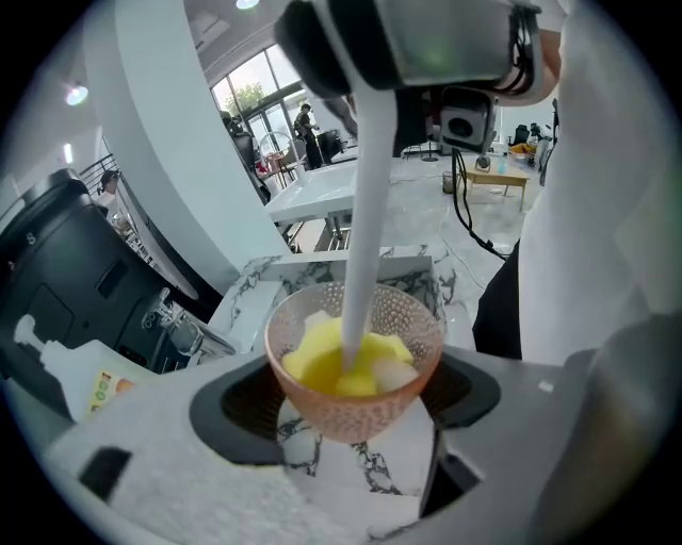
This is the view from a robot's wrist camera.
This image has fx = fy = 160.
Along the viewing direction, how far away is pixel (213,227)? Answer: 29 cm
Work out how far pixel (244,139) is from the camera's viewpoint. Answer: 104 cm
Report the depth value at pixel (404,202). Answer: 202 cm
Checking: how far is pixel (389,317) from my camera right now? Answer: 11 cm
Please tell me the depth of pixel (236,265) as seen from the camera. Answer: 35 cm
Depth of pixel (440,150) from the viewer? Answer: 318 cm
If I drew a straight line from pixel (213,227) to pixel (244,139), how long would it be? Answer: 141 cm
